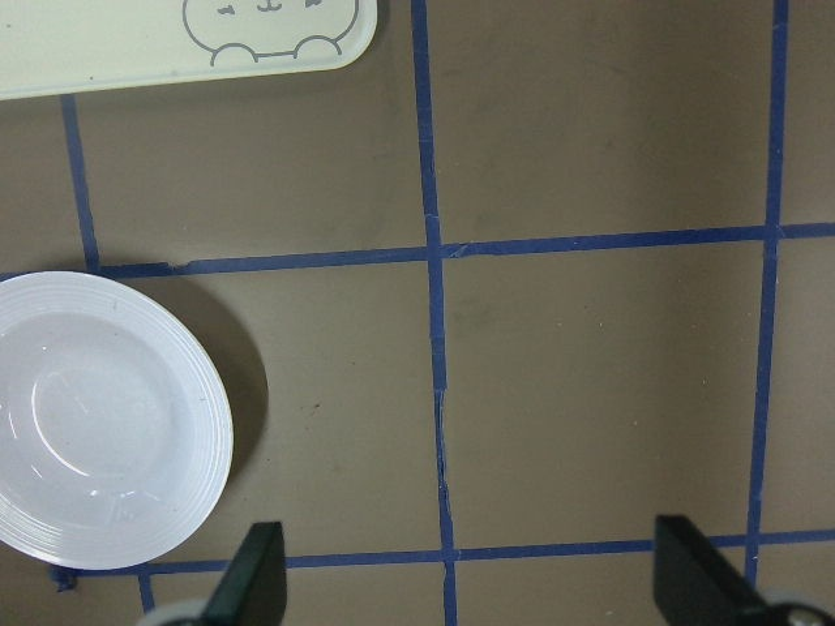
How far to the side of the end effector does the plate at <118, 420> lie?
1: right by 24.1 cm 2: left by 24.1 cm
2
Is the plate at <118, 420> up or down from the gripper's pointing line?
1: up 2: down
2
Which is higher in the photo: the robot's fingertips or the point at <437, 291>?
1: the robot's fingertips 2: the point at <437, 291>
2
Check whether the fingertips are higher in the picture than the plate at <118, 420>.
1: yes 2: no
2
